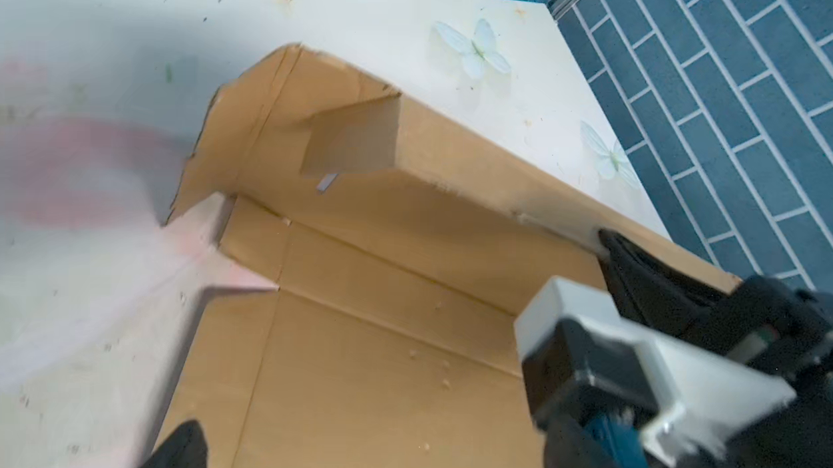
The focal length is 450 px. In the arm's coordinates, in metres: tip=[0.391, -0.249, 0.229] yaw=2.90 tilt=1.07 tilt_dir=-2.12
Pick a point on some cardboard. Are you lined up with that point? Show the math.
Cardboard: at (372, 365)
Going straight down, the gripper lands at: (183, 452)
Gap right in the picture ≈ 0.122 m
Gap up in the picture ≈ 0.051 m
Picture right, in the arm's axes = (cos(yaw), sin(yaw)) = (cos(2.90), sin(2.90)) = (-0.971, 0.239)
Picture up, in the arm's axes = (-sin(yaw), cos(yaw)) = (-0.239, -0.971)
Move = gap right * picture right + gap up * picture up = 0.122 * (-0.971, 0.239) + 0.051 * (-0.239, -0.971) = (-0.131, -0.020) m
Target = tip + move = (0.391, -0.249) + (-0.131, -0.020) = (0.260, -0.269) m
Length of the move = sqrt((-0.131)^2 + (-0.020)^2) = 0.133 m
Lined up (within 0.02 m)? 0.133 >= 0.02, so no
